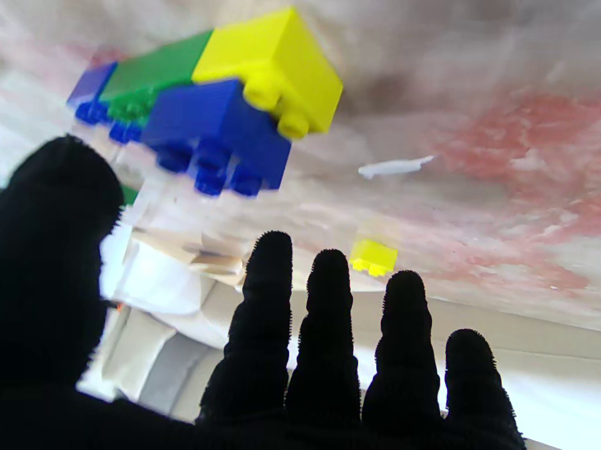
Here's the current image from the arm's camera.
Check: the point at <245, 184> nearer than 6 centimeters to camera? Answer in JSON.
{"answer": false}
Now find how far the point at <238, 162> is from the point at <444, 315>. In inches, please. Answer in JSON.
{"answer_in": 16}
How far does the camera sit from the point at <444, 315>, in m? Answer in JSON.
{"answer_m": 0.43}
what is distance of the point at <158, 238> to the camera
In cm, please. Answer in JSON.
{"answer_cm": 79}
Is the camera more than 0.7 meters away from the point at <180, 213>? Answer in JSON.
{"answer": false}
